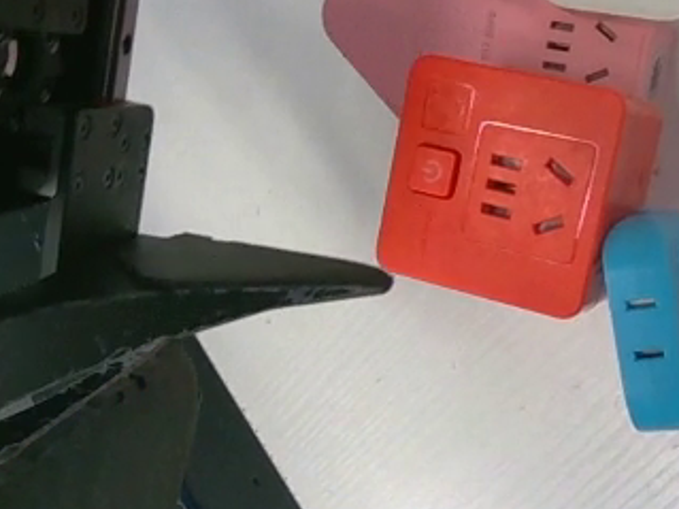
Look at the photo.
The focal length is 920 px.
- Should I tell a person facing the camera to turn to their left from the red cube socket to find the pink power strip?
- No.
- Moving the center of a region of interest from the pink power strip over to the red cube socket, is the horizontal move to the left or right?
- Right.
